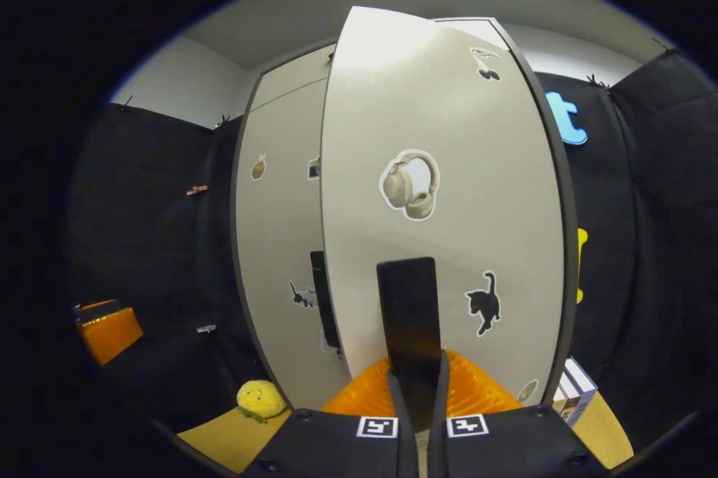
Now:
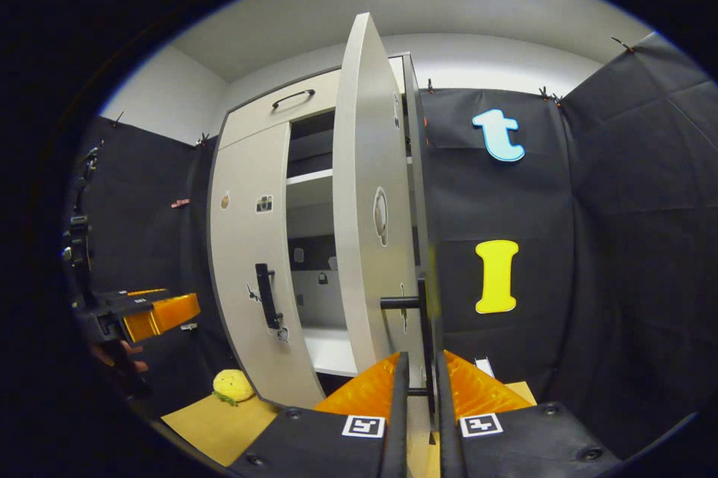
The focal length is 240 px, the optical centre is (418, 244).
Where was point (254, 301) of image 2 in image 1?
[299, 301]
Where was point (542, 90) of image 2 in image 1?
[591, 78]
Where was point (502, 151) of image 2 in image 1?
[566, 133]
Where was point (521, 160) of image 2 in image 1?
[585, 144]
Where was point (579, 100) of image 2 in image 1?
[630, 89]
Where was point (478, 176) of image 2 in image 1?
hidden
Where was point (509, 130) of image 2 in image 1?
[570, 114]
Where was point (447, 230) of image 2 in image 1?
hidden
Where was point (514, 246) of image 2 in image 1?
[584, 234]
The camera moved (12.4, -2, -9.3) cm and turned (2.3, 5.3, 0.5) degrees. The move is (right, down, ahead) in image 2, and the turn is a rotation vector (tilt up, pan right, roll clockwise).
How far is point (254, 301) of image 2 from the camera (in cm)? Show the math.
Match in image 1: (299, 301)
Lens distortion: too large to triangulate
Depth: about 38.3 cm
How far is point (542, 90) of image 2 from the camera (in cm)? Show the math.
Match in image 1: (591, 78)
Lens distortion: too large to triangulate
Depth: about 79.2 cm
